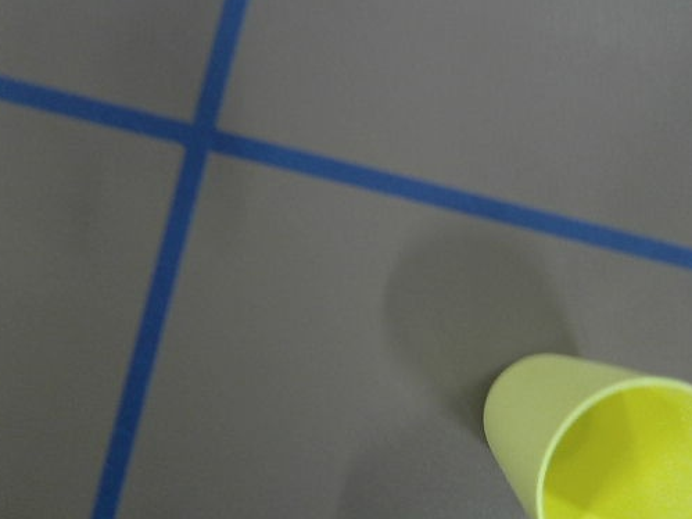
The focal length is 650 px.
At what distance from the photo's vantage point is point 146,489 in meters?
0.28

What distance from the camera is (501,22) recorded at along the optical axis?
284 millimetres

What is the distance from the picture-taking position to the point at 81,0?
26.0 centimetres

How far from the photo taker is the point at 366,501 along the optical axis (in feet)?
0.96

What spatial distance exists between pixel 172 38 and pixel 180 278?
0.10 metres

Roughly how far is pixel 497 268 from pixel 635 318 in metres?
0.07

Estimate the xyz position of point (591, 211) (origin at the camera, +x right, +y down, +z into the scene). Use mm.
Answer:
(112, -22, 296)

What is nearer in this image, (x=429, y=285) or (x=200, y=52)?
(x=200, y=52)

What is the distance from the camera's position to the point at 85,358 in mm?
272

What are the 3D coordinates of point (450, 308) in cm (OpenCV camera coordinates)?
(4.6, 2.2, 29.1)

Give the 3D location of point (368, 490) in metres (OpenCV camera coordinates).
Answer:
(0.010, 0.103, 0.292)

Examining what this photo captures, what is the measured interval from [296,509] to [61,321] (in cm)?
13.0

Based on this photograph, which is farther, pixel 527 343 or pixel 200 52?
pixel 527 343

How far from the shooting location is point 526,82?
28.7 centimetres

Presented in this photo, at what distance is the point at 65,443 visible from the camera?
273mm

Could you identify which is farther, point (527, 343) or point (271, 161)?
point (527, 343)

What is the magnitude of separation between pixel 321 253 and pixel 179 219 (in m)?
0.06

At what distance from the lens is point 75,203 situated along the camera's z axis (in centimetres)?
26.6

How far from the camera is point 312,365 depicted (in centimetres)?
28.4

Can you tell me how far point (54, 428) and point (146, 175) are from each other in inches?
4.45

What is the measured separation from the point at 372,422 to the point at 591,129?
0.541 feet
